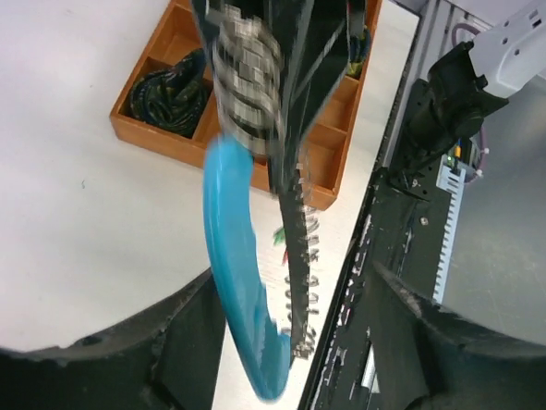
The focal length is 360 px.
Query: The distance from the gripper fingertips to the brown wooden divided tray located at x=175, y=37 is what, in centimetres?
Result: 43.6 cm
